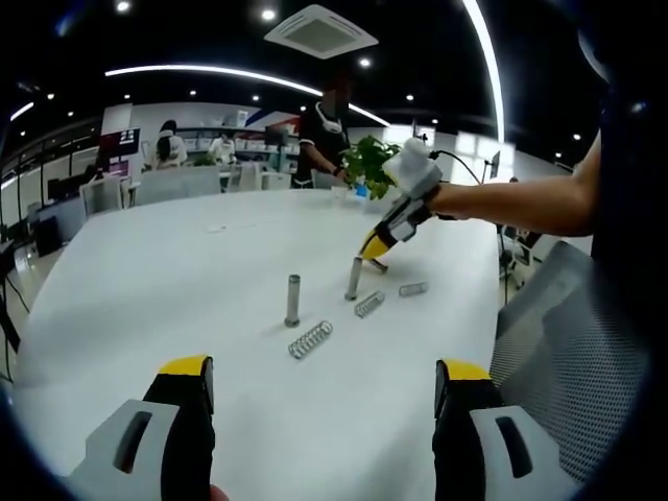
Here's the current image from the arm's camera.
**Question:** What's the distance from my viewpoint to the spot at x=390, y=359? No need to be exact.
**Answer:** 20 centimetres

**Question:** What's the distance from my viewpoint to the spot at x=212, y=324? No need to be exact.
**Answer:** 21 centimetres

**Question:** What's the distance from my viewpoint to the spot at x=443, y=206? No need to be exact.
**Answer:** 28 centimetres

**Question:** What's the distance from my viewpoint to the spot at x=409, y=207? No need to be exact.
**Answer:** 30 centimetres

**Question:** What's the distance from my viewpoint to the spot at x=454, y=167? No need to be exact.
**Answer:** 406 centimetres

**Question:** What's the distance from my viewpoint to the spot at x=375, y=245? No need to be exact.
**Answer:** 34 centimetres

